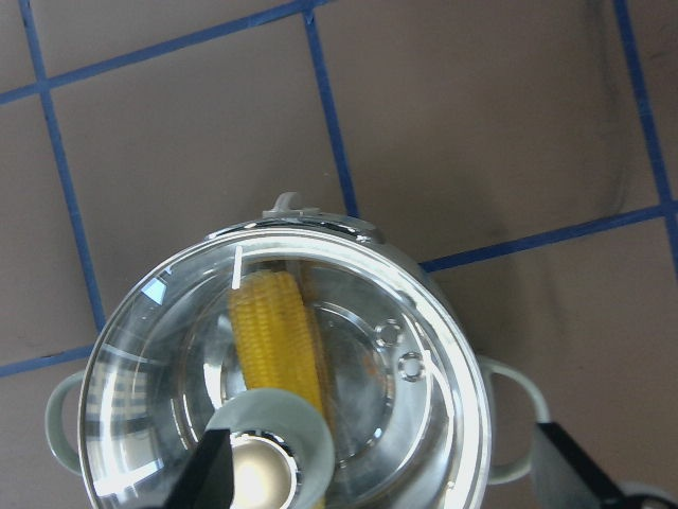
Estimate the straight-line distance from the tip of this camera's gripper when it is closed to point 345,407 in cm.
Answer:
20.8

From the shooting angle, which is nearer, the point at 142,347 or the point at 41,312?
the point at 142,347

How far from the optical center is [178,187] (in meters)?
0.421

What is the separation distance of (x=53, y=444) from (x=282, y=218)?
0.668 ft

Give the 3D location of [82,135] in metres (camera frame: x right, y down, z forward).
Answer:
(-0.231, -0.102, 0.428)

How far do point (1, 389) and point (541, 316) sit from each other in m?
0.480

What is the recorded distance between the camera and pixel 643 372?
1.274ft

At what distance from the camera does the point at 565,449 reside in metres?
0.127

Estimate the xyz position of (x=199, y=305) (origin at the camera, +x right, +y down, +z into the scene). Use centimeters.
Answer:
(-9.8, 3.7, 32.9)

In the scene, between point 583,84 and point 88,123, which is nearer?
point 583,84

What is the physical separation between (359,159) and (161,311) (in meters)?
0.199

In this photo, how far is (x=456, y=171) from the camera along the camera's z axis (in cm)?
39.8

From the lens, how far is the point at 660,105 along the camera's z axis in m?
0.382

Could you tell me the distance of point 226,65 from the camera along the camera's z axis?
0.414 m

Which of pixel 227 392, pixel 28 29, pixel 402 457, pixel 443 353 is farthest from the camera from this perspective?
pixel 28 29

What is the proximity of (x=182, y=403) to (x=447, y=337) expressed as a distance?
0.201 meters

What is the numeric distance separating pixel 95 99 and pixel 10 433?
31.2 centimetres

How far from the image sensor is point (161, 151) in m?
0.422

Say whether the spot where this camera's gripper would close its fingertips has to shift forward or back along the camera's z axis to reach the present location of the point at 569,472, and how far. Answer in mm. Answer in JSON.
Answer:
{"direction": "back", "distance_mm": 39}

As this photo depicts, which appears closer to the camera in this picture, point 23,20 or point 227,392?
point 227,392

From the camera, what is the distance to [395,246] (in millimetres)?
405

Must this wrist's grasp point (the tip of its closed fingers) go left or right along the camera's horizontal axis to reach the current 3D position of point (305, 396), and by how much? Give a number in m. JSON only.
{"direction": "left", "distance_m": 0.037}

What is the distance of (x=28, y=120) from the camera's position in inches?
17.03

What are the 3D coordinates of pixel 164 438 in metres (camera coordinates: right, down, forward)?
(-0.121, 0.126, 0.328)

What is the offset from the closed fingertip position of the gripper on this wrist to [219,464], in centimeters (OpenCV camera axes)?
(-4.4, -0.3, -3.0)

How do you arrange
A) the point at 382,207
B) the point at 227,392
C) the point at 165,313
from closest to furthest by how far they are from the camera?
the point at 165,313 → the point at 227,392 → the point at 382,207

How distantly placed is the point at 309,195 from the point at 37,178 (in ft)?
0.805
